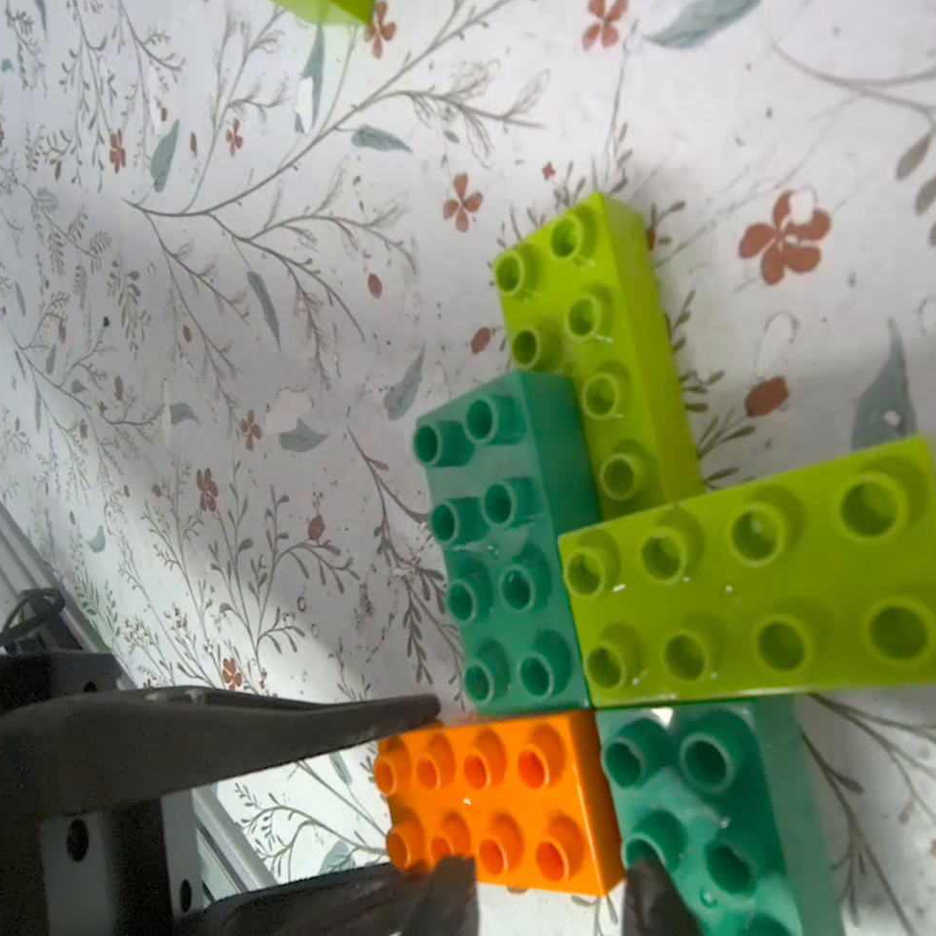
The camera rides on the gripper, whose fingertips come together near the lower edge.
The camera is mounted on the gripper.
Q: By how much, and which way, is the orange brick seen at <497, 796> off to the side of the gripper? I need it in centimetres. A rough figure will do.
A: 1 centimetre to the left.
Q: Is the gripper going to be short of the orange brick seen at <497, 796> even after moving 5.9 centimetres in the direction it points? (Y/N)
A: N.
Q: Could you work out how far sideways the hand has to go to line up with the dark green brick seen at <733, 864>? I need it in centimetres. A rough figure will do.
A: 3 centimetres to the right.
